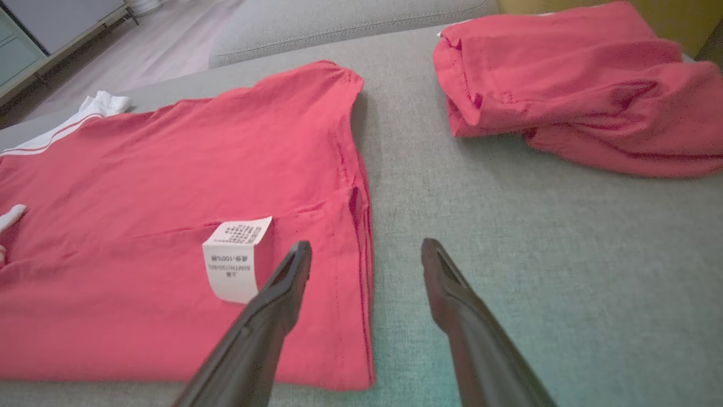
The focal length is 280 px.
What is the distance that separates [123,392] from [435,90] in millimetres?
278

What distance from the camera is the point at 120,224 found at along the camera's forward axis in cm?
18.8

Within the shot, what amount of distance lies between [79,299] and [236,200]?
109 millimetres

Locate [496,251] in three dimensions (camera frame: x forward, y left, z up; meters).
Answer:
(0.142, -0.069, -0.013)

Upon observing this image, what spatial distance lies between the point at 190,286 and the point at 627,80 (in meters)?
0.25

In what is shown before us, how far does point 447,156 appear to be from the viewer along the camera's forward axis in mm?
179

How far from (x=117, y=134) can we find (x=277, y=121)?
0.543ft

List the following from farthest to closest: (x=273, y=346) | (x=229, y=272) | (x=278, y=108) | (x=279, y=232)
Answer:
(x=278, y=108) → (x=279, y=232) → (x=229, y=272) → (x=273, y=346)

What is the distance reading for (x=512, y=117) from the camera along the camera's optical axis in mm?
143

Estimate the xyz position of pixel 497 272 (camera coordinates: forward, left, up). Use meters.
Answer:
(0.137, -0.067, -0.023)

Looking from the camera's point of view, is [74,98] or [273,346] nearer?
[273,346]

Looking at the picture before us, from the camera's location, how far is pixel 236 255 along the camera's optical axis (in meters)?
0.13

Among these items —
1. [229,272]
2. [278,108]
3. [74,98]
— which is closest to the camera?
[229,272]

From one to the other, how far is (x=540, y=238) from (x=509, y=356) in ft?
0.34

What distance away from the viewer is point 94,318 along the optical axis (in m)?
0.15

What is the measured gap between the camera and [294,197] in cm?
17.3

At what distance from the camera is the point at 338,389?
0.12 m

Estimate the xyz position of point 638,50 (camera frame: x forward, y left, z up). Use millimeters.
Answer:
(156, -165, 105)

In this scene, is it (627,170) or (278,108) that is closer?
(627,170)

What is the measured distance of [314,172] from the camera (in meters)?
0.18

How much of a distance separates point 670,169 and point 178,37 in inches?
94.50

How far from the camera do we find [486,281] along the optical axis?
0.14 meters

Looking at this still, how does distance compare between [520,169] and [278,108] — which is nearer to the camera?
[520,169]
